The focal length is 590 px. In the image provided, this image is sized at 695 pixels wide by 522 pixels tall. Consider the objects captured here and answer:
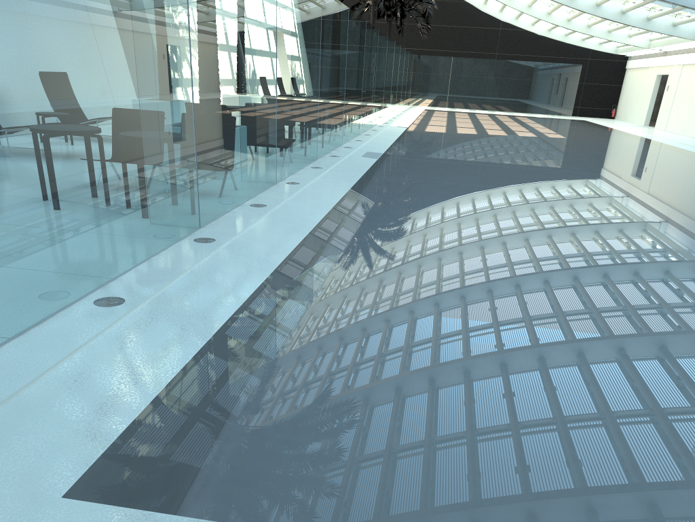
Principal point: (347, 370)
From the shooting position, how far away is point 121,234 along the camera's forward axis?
4.33 metres

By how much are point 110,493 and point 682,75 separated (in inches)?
1194

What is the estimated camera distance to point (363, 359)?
3439 millimetres

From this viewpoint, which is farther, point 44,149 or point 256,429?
point 44,149

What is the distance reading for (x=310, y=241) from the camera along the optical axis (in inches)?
227

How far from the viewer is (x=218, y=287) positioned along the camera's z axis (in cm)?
437

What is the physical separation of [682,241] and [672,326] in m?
3.10

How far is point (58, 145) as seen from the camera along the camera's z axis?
138 inches

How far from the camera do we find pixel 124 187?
4289 mm

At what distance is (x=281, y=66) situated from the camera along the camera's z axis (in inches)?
309

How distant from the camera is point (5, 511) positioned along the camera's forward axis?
212 centimetres

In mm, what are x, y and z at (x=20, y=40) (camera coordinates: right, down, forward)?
(-1707, -1726, 3091)

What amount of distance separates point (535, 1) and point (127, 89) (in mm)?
26963

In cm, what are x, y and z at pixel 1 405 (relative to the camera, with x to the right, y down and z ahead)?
(-158, 16, 271)

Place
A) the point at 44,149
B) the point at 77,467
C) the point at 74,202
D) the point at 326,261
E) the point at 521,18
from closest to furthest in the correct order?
the point at 77,467
the point at 44,149
the point at 74,202
the point at 326,261
the point at 521,18

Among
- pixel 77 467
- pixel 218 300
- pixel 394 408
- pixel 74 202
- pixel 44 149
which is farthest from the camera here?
pixel 218 300

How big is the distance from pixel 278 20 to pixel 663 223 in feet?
18.1

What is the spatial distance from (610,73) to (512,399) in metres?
37.5

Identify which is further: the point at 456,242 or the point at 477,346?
the point at 456,242

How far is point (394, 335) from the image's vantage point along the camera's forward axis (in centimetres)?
378

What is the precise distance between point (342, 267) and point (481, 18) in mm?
34771

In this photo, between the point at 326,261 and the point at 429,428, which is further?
the point at 326,261

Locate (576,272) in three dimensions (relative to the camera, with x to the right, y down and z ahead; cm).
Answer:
(206, -88, 531)
